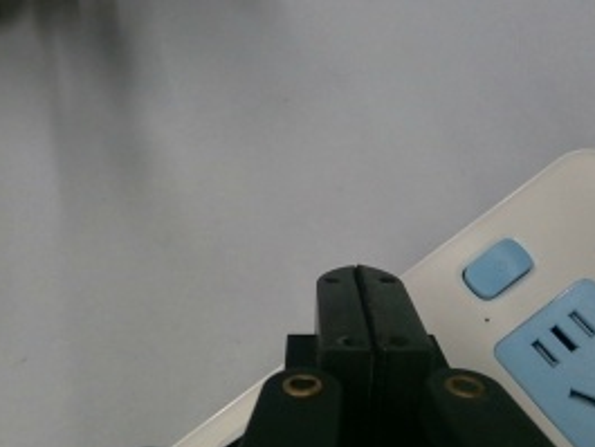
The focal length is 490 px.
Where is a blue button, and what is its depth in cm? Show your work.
Location: (499, 268)
Opposite edges: (470, 289), (522, 250)
Span in the image = √((522 − 470)² + (289 − 250)²) = 65 px
Physical span ≈ 1.8 cm
Depth = focal length × physical span ÷ span in the image = 490 × 1.8 ÷ 65 = 13.6 cm
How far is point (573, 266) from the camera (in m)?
0.133
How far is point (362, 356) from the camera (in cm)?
7.2
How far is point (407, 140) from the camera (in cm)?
19.1
